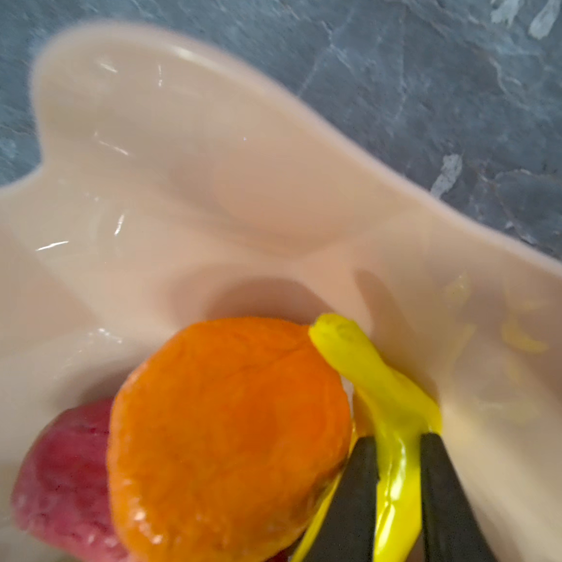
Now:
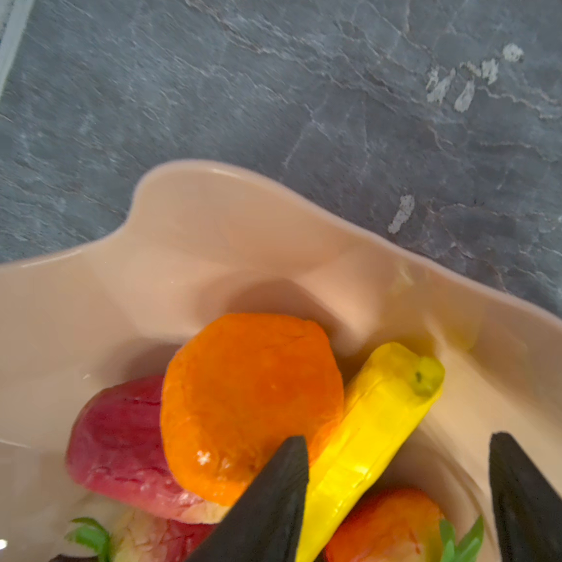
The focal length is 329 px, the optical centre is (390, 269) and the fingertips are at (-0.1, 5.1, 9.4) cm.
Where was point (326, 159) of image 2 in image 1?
[346, 100]
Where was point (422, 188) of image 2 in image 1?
[474, 146]
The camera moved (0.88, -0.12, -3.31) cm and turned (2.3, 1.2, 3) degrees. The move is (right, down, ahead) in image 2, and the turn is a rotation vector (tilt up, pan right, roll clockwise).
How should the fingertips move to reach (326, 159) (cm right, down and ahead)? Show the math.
Match in image 1: (346, 100)
Lens distortion: small
Without the rotation = (346, 100) rotated by (-2.3, -1.2, -3) degrees = (332, 118)
Disparity in y = 118 − 159 = -41 px
Pixels from centre = 118 − 269 = -151 px
Depth = (focal length × move down − pixels from centre × move ahead) ÷ disparity = (329 × (-0.12) − (-151) × (-3.31)) ÷ (-41) = (-39.48 − 499.81) ÷ (-41) = -539.29 ÷ (-41) = 13.2 cm
Right of the camera ≈ -2.6 cm
Down from the camera ≈ -4.1 cm
Offset = (right, down, depth) − fingertips = (-2.6, -4.1, 13.2) − (-0.1, 5.1, 9.4) = (-2.5, -9.2, 3.8) cm
Would closing now pinch that exact spot? no
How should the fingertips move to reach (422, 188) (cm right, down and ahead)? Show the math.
Match in image 1: (474, 146)
Lens distortion: small
Without the rotation = (474, 146) rotated by (-2.3, -1.2, -3) degrees = (459, 157)
Disparity in x = 459 − 422 = 37 px
Pixels from centre = 459 − 390 = 69 px
Depth = (focal length × move right − pixels from centre × move ahead) ÷ disparity = (329 × 0.88 − 69 × (-3.31)) ÷ 37 = (289.52 − (-228.39)) ÷ 37 = 517.91 ÷ 37 = 14.0 cm
Right of the camera ≈ 1.4 cm
Down from the camera ≈ -3.2 cm
Offset = (right, down, depth) − fingertips = (1.4, -3.2, 14.0) − (-0.1, 5.1, 9.4) = (1.5, -8.3, 4.6) cm
Would closing now pinch that exact spot? no
